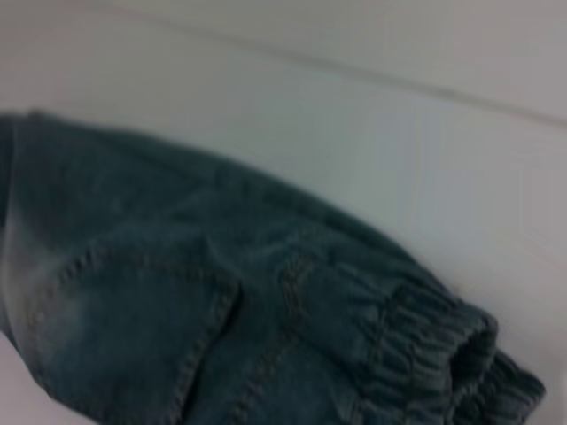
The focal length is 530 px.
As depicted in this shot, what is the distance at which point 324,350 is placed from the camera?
0.999ft

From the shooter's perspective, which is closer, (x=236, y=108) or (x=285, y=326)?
(x=285, y=326)

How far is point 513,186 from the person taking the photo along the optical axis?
1.147ft

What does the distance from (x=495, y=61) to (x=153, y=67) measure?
0.31m

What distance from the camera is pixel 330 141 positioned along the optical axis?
0.41m

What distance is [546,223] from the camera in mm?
332

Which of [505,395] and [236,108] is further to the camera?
[236,108]

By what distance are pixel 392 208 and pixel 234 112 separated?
0.17 meters

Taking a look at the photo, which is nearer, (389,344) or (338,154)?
(389,344)

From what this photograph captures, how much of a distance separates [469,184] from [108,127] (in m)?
0.32

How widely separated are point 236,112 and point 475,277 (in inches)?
9.39

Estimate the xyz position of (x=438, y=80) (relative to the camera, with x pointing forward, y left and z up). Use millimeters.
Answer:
(411, -113, 102)

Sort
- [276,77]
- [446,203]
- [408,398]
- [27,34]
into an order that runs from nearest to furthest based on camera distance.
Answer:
[408,398], [446,203], [276,77], [27,34]

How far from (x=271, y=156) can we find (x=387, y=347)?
0.19m

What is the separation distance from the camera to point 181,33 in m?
0.53

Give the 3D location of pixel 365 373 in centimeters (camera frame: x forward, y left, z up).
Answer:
(28.8, -4.1, -8.5)

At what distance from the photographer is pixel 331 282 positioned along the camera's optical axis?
31.5 cm

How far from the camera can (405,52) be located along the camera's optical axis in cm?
43.5

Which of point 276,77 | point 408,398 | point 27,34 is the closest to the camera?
point 408,398

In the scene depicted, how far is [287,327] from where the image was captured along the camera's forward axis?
318 mm

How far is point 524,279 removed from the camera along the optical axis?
320 mm

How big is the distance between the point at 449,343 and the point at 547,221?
11.3 cm

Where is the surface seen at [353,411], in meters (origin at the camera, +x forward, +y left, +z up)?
(0.284, -0.033, -0.104)
